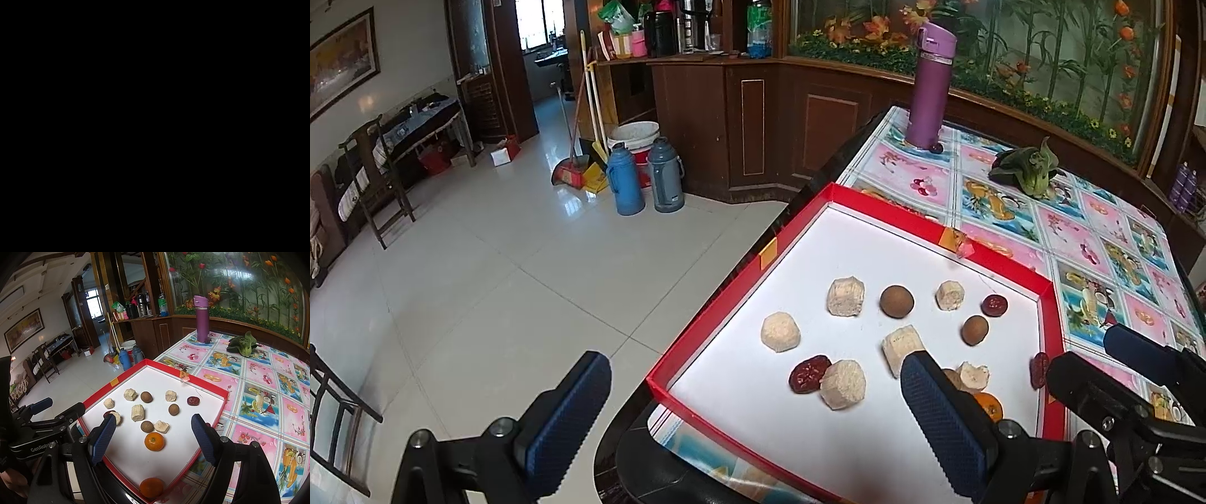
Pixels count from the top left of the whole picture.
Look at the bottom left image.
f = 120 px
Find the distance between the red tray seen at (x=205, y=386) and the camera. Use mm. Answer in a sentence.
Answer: Looking through the camera, the red tray seen at (x=205, y=386) is about 261 millimetres away.
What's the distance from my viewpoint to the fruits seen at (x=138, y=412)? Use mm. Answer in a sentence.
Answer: From the lens, the fruits seen at (x=138, y=412) is about 220 millimetres away.
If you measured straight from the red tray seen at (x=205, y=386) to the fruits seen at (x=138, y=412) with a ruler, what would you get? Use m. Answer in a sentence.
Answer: The distance from the red tray seen at (x=205, y=386) to the fruits seen at (x=138, y=412) is 0.164 metres.
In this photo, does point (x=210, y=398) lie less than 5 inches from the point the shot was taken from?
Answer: Nope.
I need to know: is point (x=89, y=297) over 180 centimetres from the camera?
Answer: Yep.
